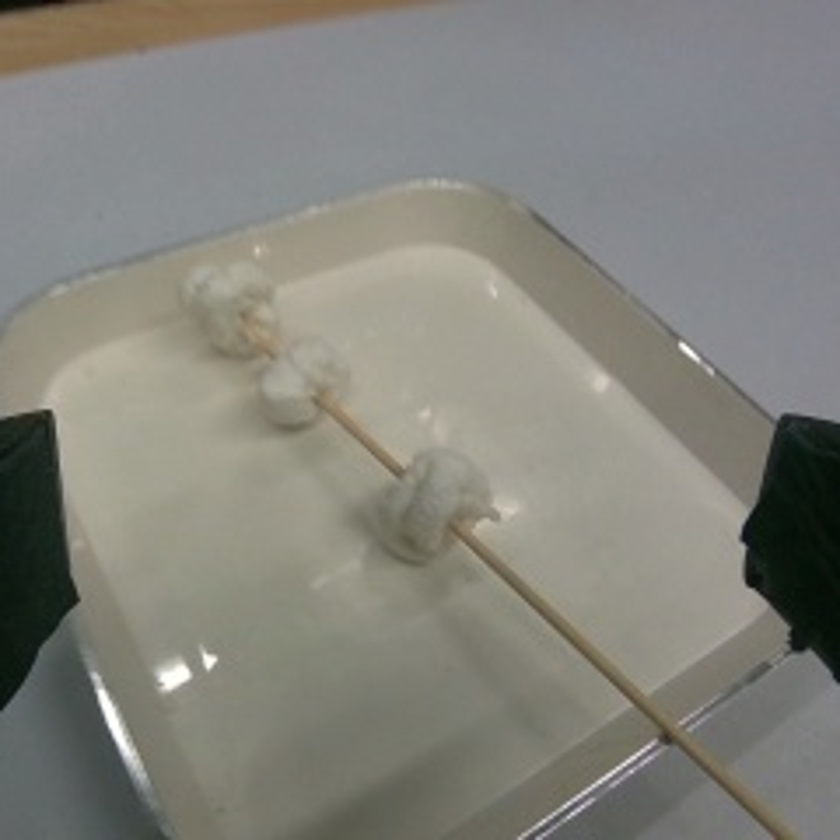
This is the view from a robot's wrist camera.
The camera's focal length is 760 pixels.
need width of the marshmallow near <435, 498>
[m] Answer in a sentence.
The marshmallow near <435, 498> is roughly 0.025 metres across.

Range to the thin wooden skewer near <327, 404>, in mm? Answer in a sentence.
The thin wooden skewer near <327, 404> has a depth from the camera of 180 millimetres.

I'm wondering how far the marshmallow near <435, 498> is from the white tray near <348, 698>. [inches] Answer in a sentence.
Going straight from the white tray near <348, 698> to the marshmallow near <435, 498> covers 1.7 inches.

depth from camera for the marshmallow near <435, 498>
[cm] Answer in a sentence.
In camera coordinates, the marshmallow near <435, 498> has a depth of 15.8 centimetres.

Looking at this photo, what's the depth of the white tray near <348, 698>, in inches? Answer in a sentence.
Seen from the camera, the white tray near <348, 698> lies at a depth of 5.5 inches.

